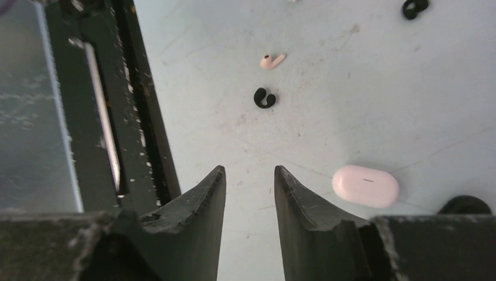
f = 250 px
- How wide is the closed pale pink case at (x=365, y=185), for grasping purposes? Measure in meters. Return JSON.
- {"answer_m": 0.039}
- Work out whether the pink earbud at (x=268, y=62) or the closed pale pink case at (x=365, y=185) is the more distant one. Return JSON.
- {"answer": "pink earbud"}
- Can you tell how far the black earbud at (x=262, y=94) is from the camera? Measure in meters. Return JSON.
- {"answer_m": 0.306}
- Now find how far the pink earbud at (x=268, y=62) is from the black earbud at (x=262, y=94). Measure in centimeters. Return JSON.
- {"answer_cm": 3.9}
